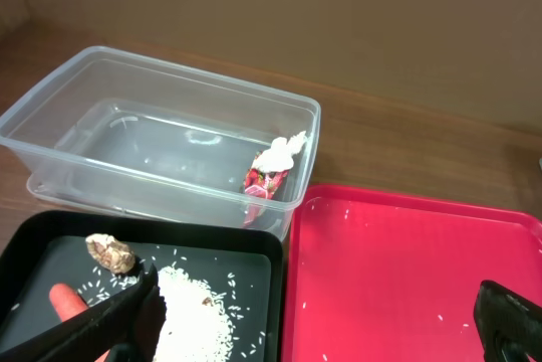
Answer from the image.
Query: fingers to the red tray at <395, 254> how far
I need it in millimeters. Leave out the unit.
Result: 362
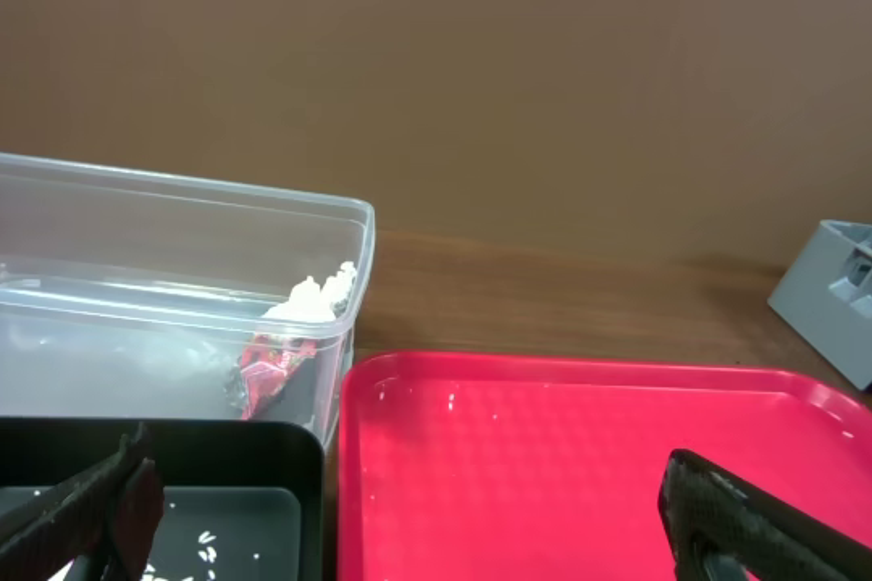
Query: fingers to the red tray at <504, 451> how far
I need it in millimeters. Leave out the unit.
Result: 257
